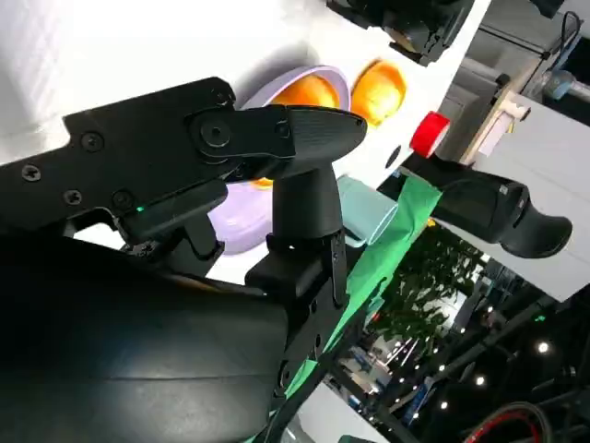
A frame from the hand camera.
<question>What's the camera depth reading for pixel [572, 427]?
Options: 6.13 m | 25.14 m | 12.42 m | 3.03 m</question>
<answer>3.03 m</answer>
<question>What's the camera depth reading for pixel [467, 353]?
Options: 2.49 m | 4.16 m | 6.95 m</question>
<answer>4.16 m</answer>
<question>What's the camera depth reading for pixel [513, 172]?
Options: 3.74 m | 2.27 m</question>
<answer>2.27 m</answer>
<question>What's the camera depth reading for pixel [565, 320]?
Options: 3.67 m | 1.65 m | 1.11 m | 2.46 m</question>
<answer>3.67 m</answer>
